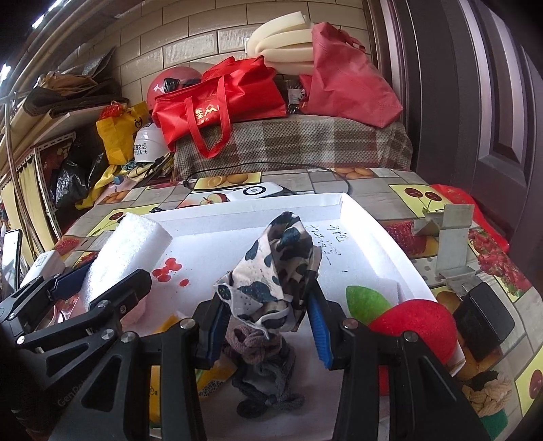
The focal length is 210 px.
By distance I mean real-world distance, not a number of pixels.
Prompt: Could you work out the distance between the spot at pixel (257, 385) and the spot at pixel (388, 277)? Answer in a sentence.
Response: distance from the spot at pixel (257, 385) to the spot at pixel (388, 277) is roughly 14.6 cm

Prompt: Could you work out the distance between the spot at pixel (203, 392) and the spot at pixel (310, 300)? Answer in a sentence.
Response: distance from the spot at pixel (203, 392) to the spot at pixel (310, 300) is roughly 8.2 cm

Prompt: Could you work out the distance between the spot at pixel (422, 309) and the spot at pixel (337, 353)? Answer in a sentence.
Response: distance from the spot at pixel (422, 309) to the spot at pixel (337, 353) is roughly 6.3 cm

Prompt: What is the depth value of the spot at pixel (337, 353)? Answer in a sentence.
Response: The camera is separated from the spot at pixel (337, 353) by 6.5 cm.

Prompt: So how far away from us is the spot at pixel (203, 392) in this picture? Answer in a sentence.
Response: Measured from the camera, the spot at pixel (203, 392) is 8.8 cm away.

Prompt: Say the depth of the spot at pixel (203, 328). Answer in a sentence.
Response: From the viewpoint of this photo, the spot at pixel (203, 328) is 7.4 cm away.

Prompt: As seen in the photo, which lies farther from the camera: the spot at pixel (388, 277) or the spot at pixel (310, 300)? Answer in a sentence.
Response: In terms of distance to the camera, between the spot at pixel (388, 277) and the spot at pixel (310, 300) the larger belongs to the spot at pixel (388, 277).

